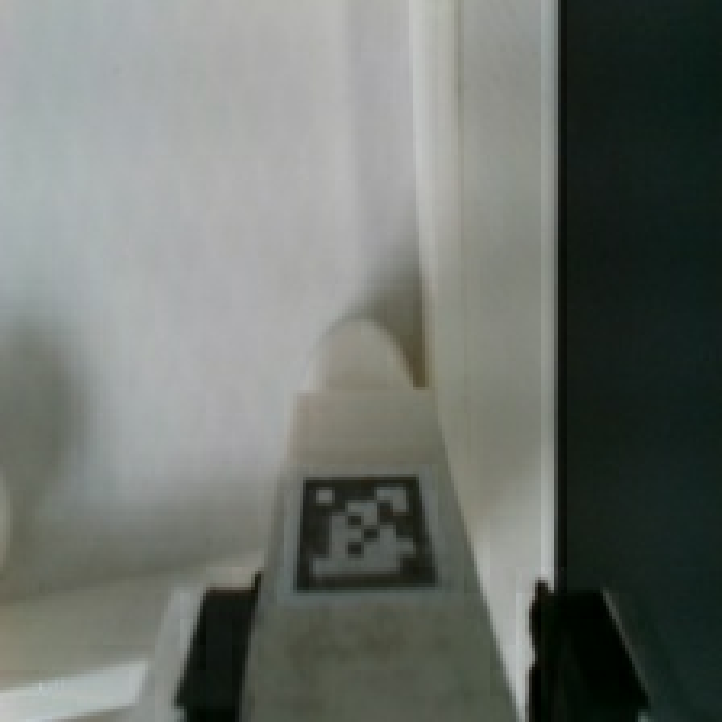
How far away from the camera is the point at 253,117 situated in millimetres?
129

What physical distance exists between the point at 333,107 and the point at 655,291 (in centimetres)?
9.5

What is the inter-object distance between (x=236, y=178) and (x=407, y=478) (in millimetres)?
73

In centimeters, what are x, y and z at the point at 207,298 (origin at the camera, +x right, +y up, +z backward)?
(-4.2, 0.9, -13.6)

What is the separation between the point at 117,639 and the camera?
0.442 ft

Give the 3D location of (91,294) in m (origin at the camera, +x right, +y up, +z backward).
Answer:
(-0.072, 0.009, -0.134)

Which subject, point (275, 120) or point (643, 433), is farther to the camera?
point (643, 433)

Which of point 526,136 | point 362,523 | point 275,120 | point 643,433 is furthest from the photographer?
point 643,433

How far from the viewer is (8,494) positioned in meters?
0.141

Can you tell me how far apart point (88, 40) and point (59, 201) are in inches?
0.95

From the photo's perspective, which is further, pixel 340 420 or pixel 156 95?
pixel 156 95

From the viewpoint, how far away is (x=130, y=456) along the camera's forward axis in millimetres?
141

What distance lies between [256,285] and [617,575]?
12.1 cm

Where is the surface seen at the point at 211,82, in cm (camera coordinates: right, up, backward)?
(-3.9, 3.8, -12.7)

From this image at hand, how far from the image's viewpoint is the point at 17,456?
14.0 cm

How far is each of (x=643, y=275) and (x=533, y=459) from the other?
52 millimetres

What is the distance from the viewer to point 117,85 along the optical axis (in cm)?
12.6

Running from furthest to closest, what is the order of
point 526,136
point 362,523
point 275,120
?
1. point 275,120
2. point 526,136
3. point 362,523

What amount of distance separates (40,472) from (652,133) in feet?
0.573

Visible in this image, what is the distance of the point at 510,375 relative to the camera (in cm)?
11.7

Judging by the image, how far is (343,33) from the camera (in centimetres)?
12.7

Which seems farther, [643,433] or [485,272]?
[643,433]

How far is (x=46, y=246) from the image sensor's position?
0.430 feet
